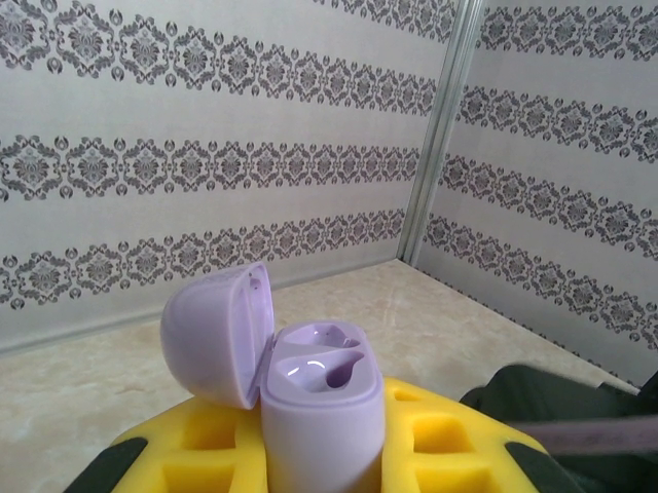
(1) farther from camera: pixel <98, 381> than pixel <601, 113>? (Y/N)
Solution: N
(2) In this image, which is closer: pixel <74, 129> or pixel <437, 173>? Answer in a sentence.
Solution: It's pixel <74, 129>.
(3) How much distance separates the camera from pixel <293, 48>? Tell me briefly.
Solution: 57.3 cm, roughly.
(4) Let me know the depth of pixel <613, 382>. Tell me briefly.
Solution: Depth: 58.9 cm.
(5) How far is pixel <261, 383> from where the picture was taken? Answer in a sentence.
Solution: I'd estimate 6.7 cm.
